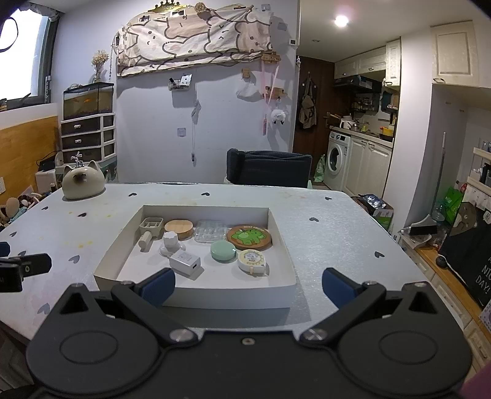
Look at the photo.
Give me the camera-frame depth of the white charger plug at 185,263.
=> 37.6 centimeters
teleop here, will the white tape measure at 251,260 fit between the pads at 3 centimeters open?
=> no
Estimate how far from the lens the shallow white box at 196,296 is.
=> 30.0 centimeters
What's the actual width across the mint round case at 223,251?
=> 4.9 centimeters
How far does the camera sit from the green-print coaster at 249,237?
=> 49.5 centimeters
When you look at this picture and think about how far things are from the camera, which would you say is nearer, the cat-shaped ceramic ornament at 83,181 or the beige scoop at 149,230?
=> the beige scoop
